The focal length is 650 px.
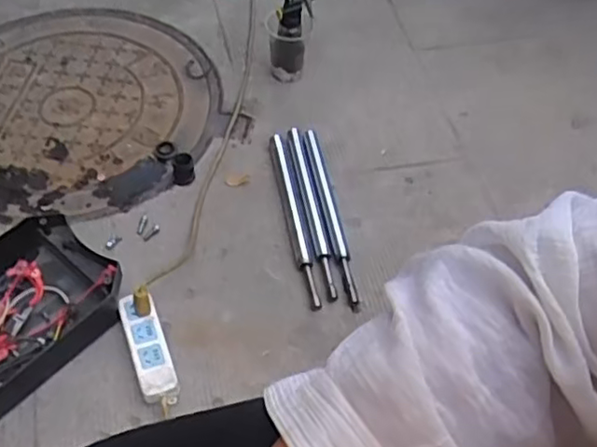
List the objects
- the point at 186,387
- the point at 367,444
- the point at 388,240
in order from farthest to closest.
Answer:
1. the point at 388,240
2. the point at 186,387
3. the point at 367,444

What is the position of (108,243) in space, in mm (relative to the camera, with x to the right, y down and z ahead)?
(-320, 33, 1079)

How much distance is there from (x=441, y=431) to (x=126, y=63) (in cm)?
127.9

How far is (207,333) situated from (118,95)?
23.23 inches

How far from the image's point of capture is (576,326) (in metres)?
0.273

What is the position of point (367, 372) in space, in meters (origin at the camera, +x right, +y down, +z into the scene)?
(0.029, 0.063, 0.272)

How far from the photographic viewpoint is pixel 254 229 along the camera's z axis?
1.128 metres

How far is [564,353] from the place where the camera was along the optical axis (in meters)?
0.272

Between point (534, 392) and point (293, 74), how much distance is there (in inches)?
45.10

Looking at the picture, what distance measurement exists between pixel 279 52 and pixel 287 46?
27mm

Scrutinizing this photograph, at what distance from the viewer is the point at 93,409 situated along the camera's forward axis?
0.906 meters

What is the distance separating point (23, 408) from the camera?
0.910 metres

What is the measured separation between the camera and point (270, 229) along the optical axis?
1.128 metres

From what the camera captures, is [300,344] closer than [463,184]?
Yes

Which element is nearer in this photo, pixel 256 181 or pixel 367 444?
pixel 367 444

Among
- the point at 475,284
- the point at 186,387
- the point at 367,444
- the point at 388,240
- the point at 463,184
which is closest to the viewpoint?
the point at 367,444

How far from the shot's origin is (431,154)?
128.8 cm

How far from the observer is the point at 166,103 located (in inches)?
52.10

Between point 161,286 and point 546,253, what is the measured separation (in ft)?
2.710

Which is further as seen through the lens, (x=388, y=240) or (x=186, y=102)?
(x=186, y=102)

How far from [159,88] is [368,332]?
1.147m

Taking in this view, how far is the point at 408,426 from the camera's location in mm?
257

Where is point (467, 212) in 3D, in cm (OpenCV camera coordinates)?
(31.2, -2.0, 120.8)
